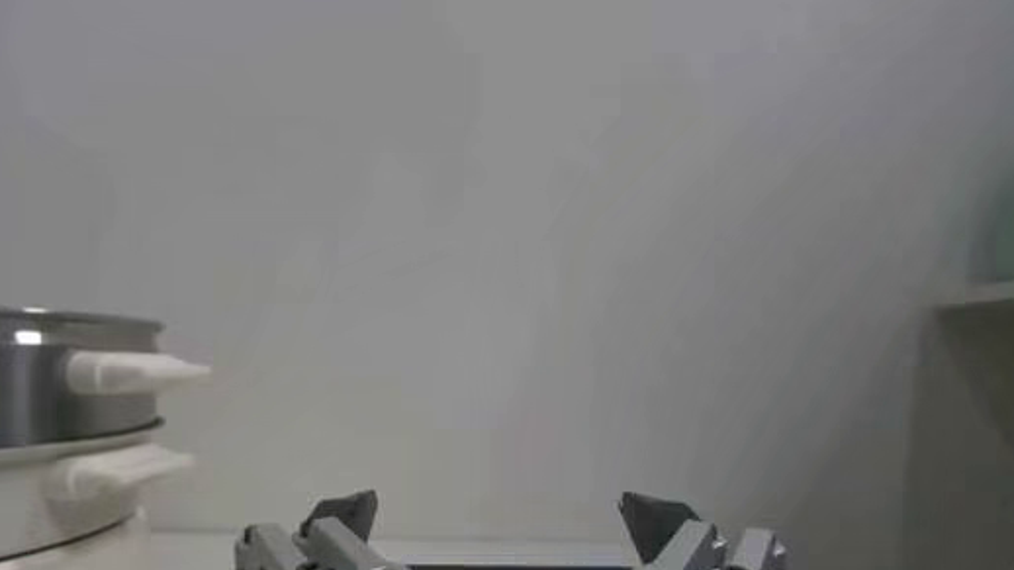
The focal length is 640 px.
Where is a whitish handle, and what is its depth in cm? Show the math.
Location: (87, 476)
Endpoints: (48, 485), (192, 456)
Apparent span = √((192 − 48)² + (485 − 456)²) = 147 px
Physical span ≈ 8.8 cm
Depth = focal length × physical span ÷ apparent span = 640 × 8.8 ÷ 147 = 38.3 cm
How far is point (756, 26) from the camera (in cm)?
71.0
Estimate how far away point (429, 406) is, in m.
0.717
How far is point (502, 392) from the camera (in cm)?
71.8
